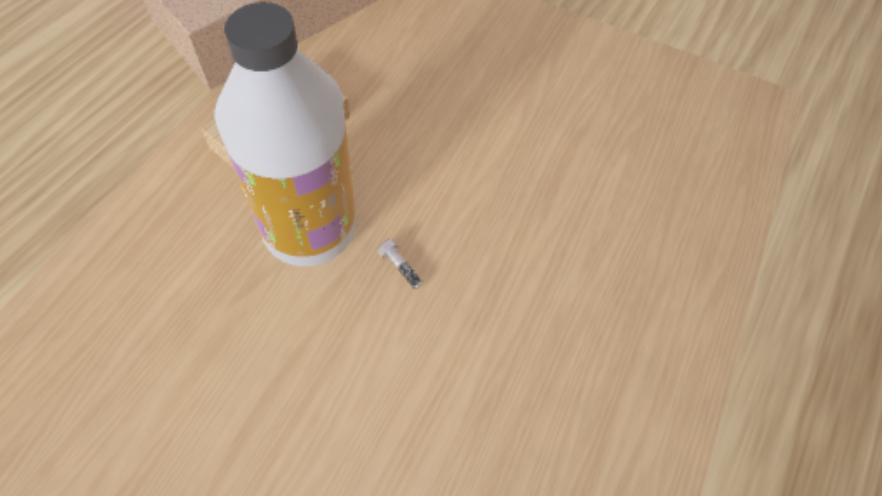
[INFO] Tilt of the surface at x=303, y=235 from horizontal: 90 degrees
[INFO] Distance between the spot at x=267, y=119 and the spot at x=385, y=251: 14.1 cm
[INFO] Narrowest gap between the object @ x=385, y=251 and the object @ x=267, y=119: 2.1 cm
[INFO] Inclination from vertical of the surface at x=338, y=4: 0 degrees
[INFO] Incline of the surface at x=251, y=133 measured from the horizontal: 61 degrees
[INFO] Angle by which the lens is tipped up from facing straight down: 27 degrees
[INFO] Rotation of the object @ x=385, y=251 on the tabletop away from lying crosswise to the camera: 51 degrees
